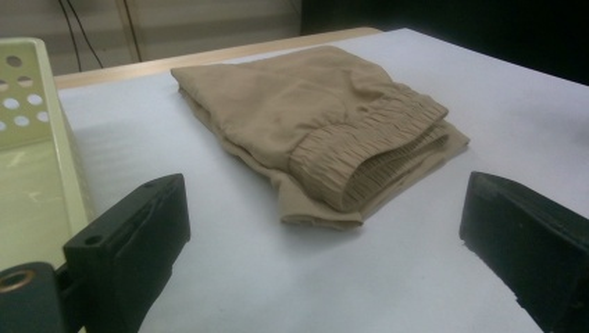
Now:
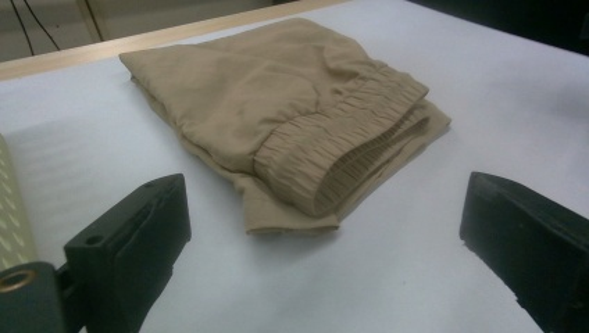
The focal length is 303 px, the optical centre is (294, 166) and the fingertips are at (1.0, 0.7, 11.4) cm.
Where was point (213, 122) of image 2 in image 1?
[253, 127]
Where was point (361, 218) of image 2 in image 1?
[383, 219]
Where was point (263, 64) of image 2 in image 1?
[296, 82]
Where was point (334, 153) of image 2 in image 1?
[362, 155]
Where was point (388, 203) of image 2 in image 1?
[408, 208]
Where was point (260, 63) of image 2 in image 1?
[294, 81]
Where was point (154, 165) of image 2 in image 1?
[198, 161]
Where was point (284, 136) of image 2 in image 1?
[317, 139]
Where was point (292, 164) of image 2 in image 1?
[324, 162]
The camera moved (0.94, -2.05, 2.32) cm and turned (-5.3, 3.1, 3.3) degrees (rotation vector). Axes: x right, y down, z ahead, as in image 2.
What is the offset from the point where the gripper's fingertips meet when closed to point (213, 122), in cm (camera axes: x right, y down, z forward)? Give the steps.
Same point in image 1: (253, 127)
Lens distortion: small
Corrected for the turn = (253, 127) rotated by (5.3, -3.1, -3.3) degrees = (232, 101)
Disparity in y = 101 - 122 = -21 px
Pixels from centre = 101 - 166 = -65 px
Depth = (focal length * move down - pixels from centre * move ahead) / disparity = (303 * (-2.05) - (-65) * 2.32) / (-21) = (-621.15 - (-150.8)) / (-21) = -470.35 / (-21) = 22.4 cm
Right of the camera = (x - centre x) * depth / focal length = (213 - 294) * 22.4 / 303 = -6.0 cm
Down from the camera = (y - centre y) * depth / focal length = (122 - 166) * 22.4 / 303 = -3.3 cm
Offset = (right, down, depth) - fingertips = (-6.0, -3.3, 22.4) - (1.0, 0.7, 11.4) = (-7.0, -4.0, 11.0) cm
Is that point where the fingertips would close? no
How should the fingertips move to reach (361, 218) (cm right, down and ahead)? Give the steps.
Same point in image 1: (383, 219)
Lens distortion: small
Corrected for the turn = (383, 219) rotated by (5.3, -3.1, -3.3) degrees = (367, 185)
Disparity in y = 185 - 218 = -33 px
Pixels from centre = 185 - 166 = 19 px
Depth = (focal length * move down - pixels from centre * move ahead) / disparity = (303 * (-2.05) - 19 * 2.32) / (-33) = (-621.15 - 44.08) / (-33) = -665.23 / (-33) = 20.2 cm
Right of the camera = (x - centre x) * depth / focal length = (361 - 294) * 20.2 / 303 = 4.5 cm
Down from the camera = (y - centre y) * depth / focal length = (218 - 166) * 20.2 / 303 = 3.5 cm
Offset = (right, down, depth) - fingertips = (4.5, 3.5, 20.2) - (1.0, 0.7, 11.4) = (3.5, 2.8, 8.8) cm
Is that point where the fingertips would close? no
